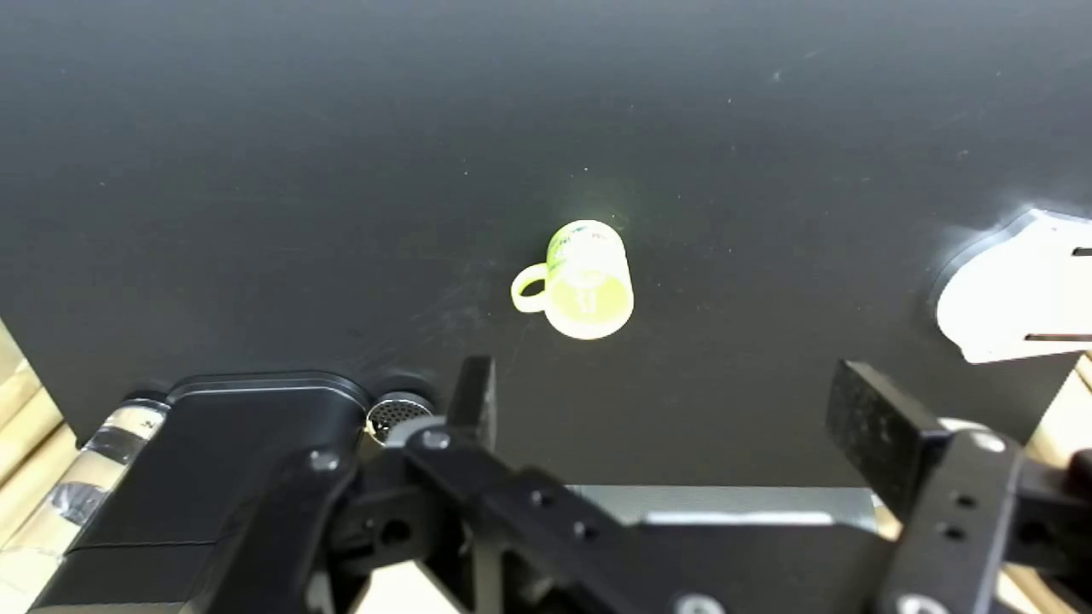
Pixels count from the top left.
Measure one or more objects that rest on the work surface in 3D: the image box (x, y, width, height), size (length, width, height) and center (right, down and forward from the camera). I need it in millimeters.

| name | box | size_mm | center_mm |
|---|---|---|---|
| yellow mug | [511, 220, 123, 119] | [114, 89, 102] | [28, -31, 645] |

